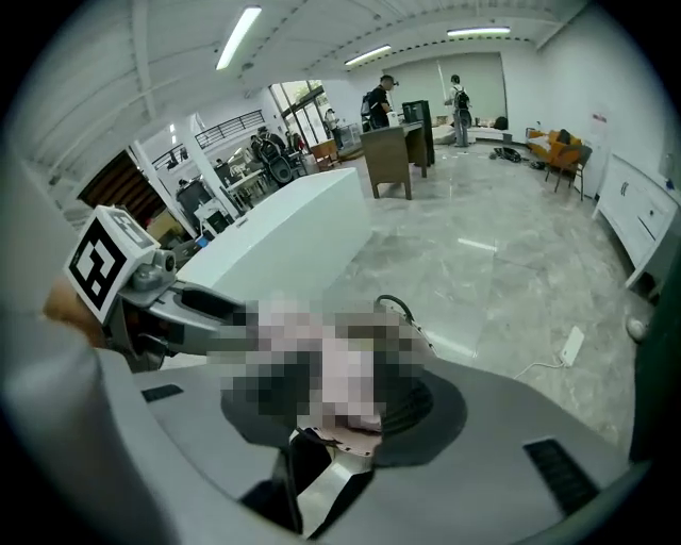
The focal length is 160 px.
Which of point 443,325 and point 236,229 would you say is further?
point 236,229

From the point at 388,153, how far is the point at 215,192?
10.756 feet

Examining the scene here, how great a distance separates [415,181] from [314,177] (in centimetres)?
144.2

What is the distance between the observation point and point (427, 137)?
1889 millimetres

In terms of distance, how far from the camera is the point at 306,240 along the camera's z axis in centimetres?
86.7

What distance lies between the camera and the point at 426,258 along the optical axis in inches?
40.29

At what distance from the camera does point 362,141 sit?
1397 mm

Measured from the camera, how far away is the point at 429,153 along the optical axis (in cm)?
210.4

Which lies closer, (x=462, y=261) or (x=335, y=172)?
(x=462, y=261)

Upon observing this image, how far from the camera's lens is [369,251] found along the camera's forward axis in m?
1.240

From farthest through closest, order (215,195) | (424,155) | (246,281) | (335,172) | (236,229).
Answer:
1. (215,195)
2. (424,155)
3. (335,172)
4. (236,229)
5. (246,281)

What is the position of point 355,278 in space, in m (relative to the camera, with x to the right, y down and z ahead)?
(0.095, 0.079, 1.094)

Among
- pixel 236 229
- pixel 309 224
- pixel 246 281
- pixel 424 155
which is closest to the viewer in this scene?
pixel 246 281

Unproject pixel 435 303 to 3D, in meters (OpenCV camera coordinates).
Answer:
(0.511, 0.203, 0.796)

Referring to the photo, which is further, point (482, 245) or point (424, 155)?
point (424, 155)

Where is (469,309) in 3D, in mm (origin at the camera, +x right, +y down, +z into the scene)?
(675, 225, 707)

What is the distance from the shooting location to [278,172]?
2.538 metres

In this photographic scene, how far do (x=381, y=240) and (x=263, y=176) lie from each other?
3.331 m

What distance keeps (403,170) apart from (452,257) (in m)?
1.007

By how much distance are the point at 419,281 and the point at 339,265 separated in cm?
54.4

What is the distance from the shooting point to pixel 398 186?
1937mm

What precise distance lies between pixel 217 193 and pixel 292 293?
329.2 cm

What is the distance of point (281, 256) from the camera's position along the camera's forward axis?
0.772 m
